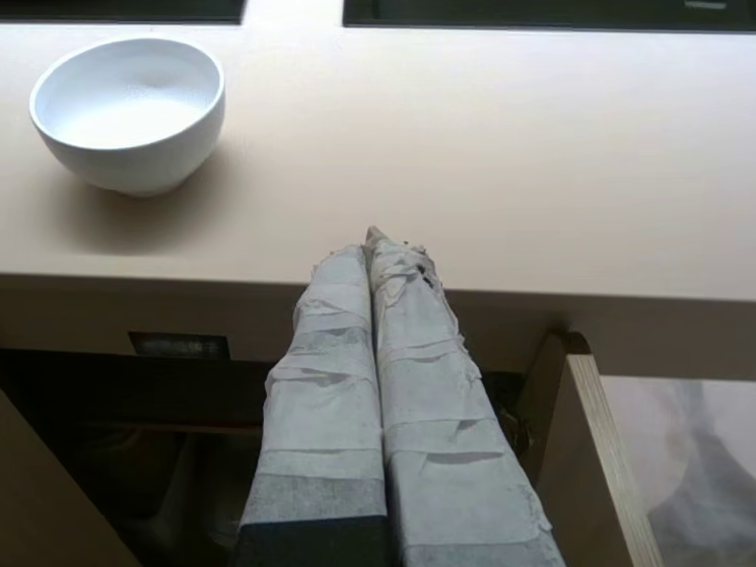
Quick check: width of the dish seen at (125, 100)?
Answer: 11.3 cm
